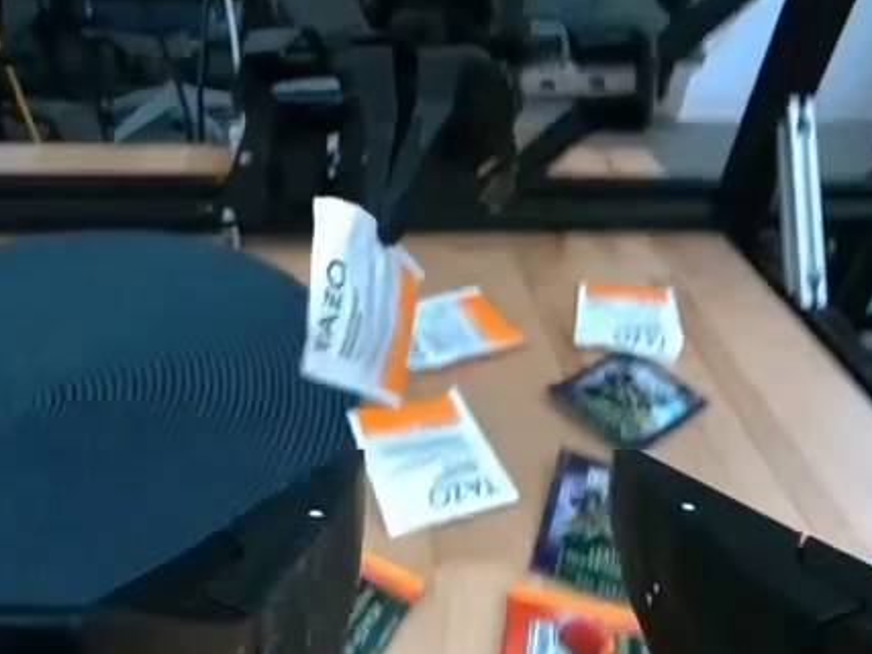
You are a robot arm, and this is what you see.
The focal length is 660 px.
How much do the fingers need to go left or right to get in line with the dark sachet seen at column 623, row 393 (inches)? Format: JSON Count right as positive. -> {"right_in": 4.4}
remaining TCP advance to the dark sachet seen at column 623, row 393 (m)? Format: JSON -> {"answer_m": 0.264}
